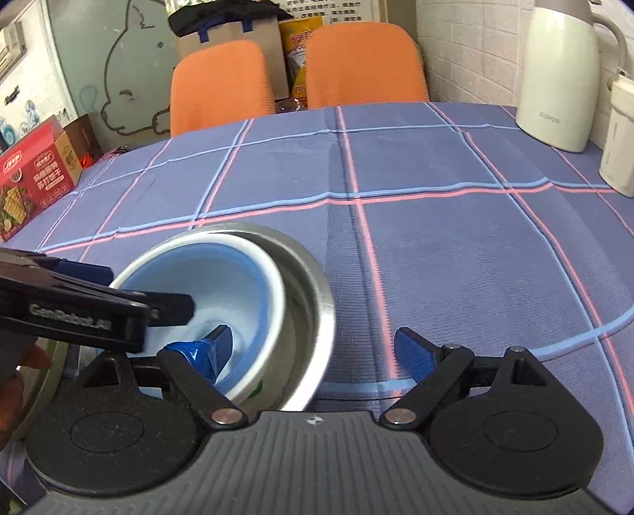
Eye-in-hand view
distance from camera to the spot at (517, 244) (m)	0.190
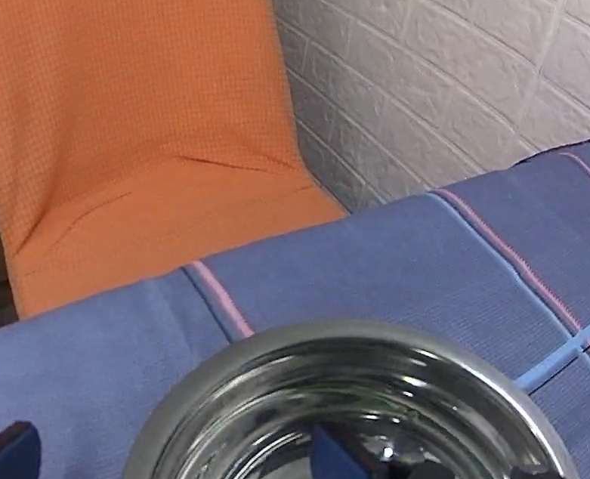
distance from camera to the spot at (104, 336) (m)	0.211
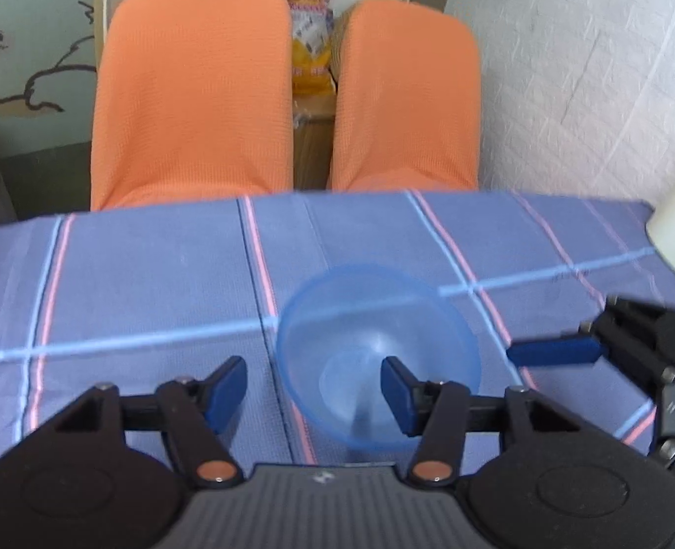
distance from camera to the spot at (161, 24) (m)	0.453
